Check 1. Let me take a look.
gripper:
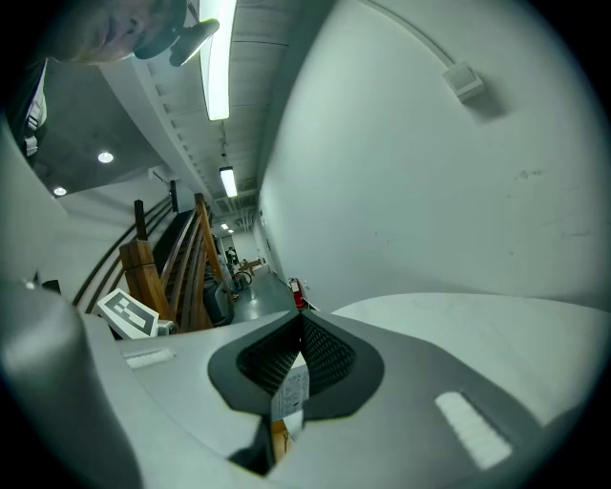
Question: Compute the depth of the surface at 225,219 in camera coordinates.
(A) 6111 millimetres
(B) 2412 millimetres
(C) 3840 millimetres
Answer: (C) 3840 millimetres

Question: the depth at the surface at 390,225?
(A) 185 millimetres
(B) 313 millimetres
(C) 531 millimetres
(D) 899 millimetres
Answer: (C) 531 millimetres

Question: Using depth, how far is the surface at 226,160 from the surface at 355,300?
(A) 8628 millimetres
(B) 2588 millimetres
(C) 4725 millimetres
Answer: (B) 2588 millimetres

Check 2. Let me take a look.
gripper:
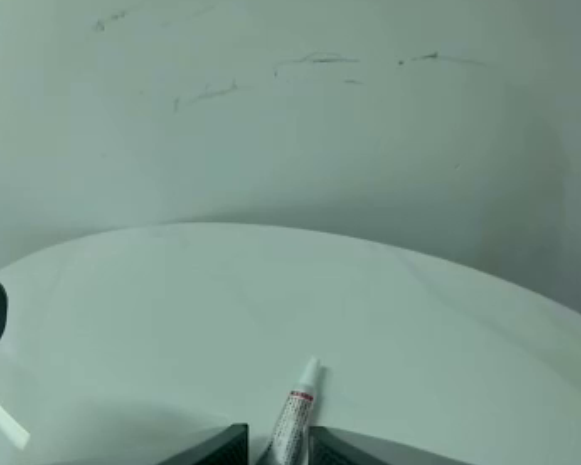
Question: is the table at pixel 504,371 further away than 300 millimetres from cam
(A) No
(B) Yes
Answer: (A) No

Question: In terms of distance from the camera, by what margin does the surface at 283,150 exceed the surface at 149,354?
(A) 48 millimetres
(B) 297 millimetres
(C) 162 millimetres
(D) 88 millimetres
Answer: (C) 162 millimetres

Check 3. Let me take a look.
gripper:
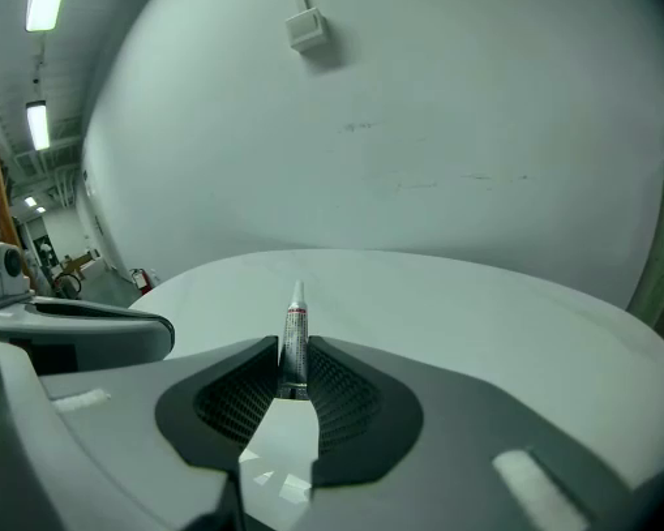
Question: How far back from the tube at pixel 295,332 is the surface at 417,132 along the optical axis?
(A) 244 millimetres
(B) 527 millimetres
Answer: (A) 244 millimetres

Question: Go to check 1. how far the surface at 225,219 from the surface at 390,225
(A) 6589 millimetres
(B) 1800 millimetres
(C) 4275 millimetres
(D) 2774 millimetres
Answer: (C) 4275 millimetres

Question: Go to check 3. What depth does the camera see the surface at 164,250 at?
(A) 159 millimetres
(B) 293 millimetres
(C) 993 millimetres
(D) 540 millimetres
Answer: (C) 993 millimetres

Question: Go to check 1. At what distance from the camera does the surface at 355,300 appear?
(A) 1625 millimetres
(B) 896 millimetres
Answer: (B) 896 millimetres

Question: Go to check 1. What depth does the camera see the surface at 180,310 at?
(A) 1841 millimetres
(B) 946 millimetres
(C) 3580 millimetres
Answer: (B) 946 millimetres

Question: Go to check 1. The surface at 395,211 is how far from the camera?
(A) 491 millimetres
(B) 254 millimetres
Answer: (A) 491 millimetres

